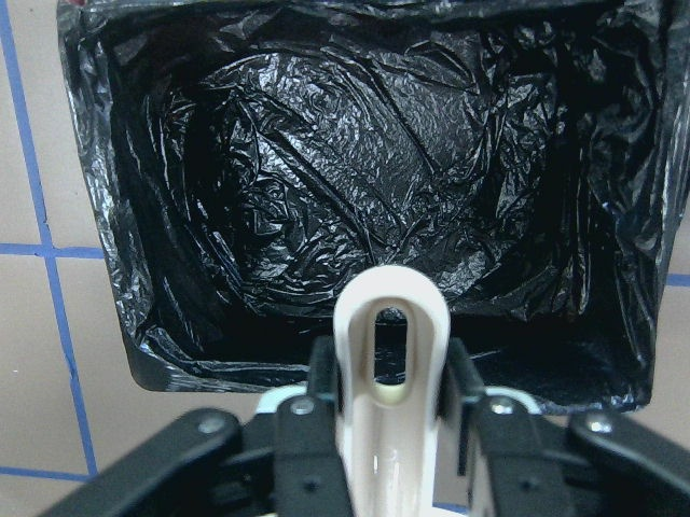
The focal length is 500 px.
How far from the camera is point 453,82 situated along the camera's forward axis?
335mm

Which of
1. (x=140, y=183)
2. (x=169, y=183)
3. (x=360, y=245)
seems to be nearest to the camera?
(x=140, y=183)

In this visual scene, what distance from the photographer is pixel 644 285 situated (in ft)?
0.962

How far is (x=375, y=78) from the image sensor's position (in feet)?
1.108

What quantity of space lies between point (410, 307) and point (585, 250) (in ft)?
0.790

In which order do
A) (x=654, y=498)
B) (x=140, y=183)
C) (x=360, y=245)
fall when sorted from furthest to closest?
1. (x=360, y=245)
2. (x=140, y=183)
3. (x=654, y=498)

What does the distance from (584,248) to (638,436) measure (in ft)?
0.840

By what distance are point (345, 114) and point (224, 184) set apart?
101mm

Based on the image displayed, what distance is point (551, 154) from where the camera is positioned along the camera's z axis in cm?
33.9

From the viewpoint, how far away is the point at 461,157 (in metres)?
0.350

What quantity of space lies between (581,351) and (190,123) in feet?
1.016

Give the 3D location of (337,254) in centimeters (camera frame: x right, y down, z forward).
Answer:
(-0.9, -0.2, 37.7)

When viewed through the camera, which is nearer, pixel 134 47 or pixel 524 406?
pixel 524 406

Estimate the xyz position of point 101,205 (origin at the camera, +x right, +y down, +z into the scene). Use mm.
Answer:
(-140, -29, 282)

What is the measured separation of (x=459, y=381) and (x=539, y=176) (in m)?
0.258

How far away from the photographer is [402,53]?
32.8 cm

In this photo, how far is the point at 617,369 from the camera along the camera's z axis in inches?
12.43

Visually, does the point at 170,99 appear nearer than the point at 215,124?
Yes

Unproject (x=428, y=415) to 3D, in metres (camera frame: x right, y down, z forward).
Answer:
(0.023, 0.047, 0.147)

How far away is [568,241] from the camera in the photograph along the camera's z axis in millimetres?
342

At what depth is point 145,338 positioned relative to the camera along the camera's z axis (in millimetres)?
309

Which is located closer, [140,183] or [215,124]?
[140,183]

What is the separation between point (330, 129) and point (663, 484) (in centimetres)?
30.2
